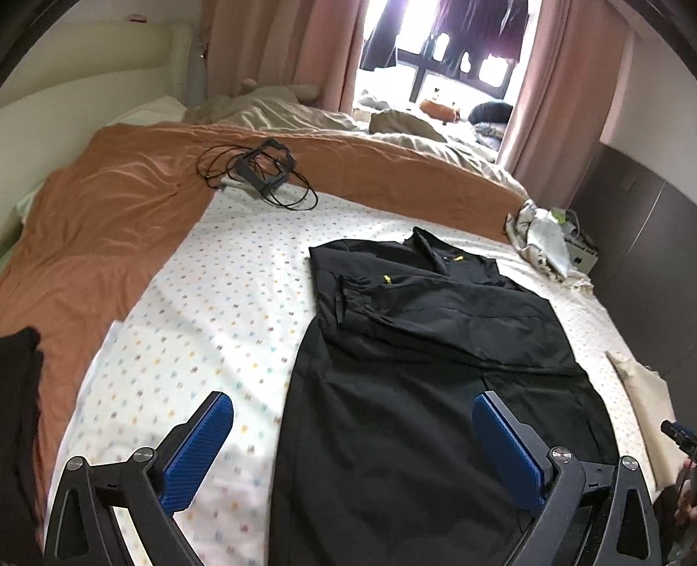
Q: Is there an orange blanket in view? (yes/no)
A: Yes.
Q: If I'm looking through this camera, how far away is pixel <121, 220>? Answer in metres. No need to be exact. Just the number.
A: 0.46
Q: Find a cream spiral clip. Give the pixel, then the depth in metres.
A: Cream spiral clip not visible.
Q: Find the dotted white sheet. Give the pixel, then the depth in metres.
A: <218, 303>, 0.39 m
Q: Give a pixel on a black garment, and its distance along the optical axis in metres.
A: <423, 358>, 0.37 m
